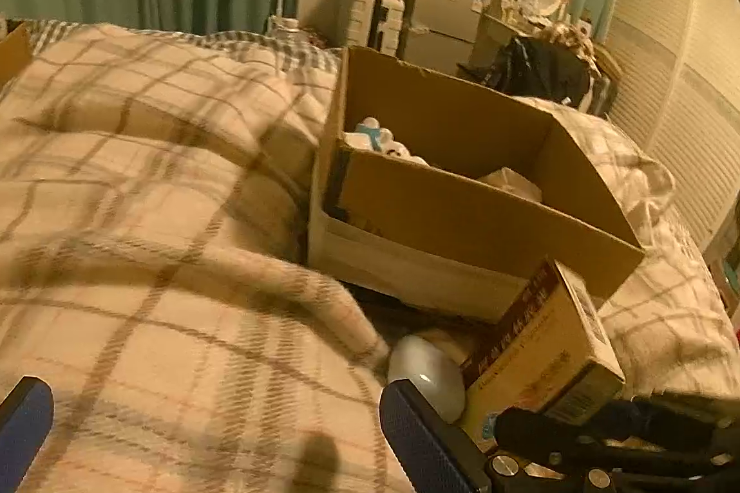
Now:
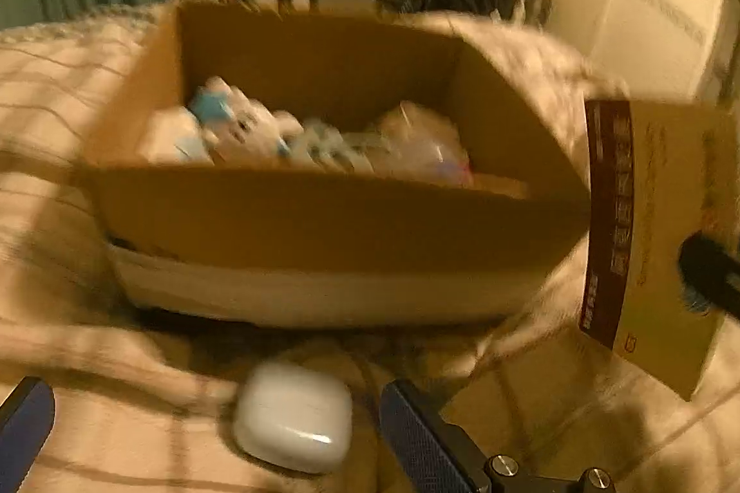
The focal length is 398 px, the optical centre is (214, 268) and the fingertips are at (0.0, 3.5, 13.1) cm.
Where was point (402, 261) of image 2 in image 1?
[518, 265]
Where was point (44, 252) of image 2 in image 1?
[245, 216]
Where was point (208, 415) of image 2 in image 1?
[369, 367]
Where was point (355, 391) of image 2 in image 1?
[464, 371]
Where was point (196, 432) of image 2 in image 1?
[364, 377]
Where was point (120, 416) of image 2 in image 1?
[323, 348]
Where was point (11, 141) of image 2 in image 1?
[205, 120]
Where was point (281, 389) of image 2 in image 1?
[421, 358]
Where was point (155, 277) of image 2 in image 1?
[348, 248]
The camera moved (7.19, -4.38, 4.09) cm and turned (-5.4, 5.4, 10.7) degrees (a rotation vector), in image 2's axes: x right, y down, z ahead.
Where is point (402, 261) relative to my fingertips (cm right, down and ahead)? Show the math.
Match in image 1: (518, 265)
Lens distortion: too large to triangulate
Depth by eye ~ 13.7 cm
Right of the camera ~ 7.0 cm
Down from the camera ~ -0.3 cm
Offset = (right, down, depth) - fingertips = (7.0, -0.3, 13.7) - (0.0, 3.5, 13.1) = (7.0, -3.8, 0.6) cm
Between the fingers? no
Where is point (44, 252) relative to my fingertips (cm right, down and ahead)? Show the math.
Match in image 1: (245, 216)
Lens distortion: too large to triangulate
Depth by eye ~ 18.1 cm
Right of the camera ~ -8.3 cm
Down from the camera ~ -0.8 cm
Offset = (right, down, depth) - fingertips = (-8.3, -0.8, 18.1) - (0.0, 3.5, 13.1) = (-8.3, -4.3, 5.0) cm
Between the fingers? no
